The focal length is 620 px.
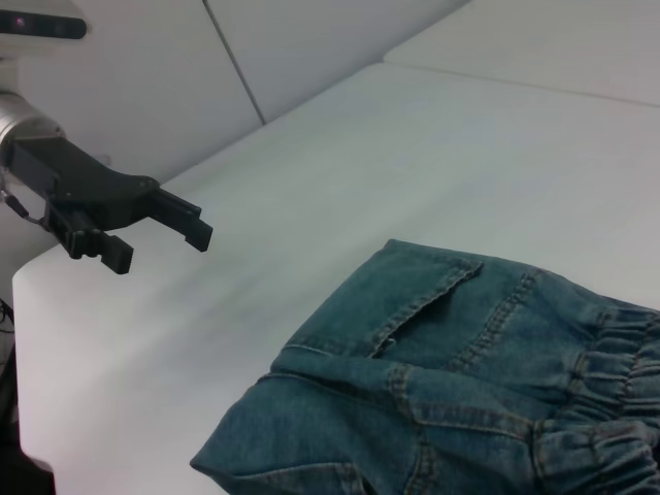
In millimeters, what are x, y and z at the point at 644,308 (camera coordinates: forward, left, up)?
(359, -175, -34)

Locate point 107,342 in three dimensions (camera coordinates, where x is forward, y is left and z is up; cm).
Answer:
(58.2, 21.2, -8.7)

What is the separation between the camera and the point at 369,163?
66.4 centimetres

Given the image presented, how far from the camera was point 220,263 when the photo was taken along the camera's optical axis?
613mm

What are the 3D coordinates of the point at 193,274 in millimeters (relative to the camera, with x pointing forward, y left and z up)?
(618, 142, -25)

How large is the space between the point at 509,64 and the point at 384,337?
454 mm

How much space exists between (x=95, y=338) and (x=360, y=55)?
0.555 metres

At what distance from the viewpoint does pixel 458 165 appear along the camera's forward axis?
0.586 meters

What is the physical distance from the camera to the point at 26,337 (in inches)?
25.93

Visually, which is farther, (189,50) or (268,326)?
(189,50)

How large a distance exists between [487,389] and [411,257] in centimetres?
12.2

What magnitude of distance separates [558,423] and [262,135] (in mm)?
639

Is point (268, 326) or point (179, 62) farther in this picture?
point (179, 62)

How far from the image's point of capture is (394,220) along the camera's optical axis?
552 mm

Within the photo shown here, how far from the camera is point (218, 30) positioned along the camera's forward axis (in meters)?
0.804

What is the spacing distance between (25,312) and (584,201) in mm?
592

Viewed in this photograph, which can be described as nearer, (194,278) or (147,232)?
(194,278)

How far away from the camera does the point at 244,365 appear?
0.470 metres

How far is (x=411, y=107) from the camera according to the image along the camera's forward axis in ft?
2.424

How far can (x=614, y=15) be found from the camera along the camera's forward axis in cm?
72.4

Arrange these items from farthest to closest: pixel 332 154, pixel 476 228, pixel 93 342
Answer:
pixel 332 154, pixel 93 342, pixel 476 228

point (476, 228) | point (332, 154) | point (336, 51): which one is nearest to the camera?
point (476, 228)

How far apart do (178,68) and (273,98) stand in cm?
14.0
